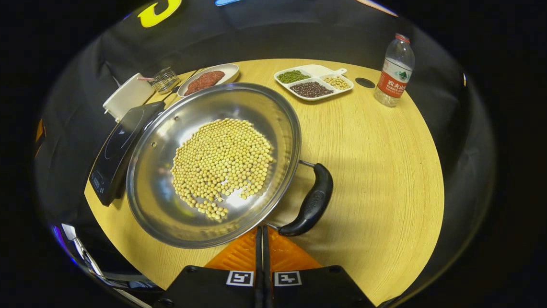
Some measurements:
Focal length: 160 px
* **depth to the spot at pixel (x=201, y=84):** 37.4 cm
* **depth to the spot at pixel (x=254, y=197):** 18.2 cm
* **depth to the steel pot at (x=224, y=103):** 25.1 cm
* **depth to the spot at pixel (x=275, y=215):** 17.6 cm
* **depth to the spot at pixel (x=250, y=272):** 5.8 cm
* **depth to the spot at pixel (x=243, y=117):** 24.9 cm
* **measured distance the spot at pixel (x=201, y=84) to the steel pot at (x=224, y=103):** 21.6 cm
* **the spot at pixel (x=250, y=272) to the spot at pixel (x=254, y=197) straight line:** 12.4 cm
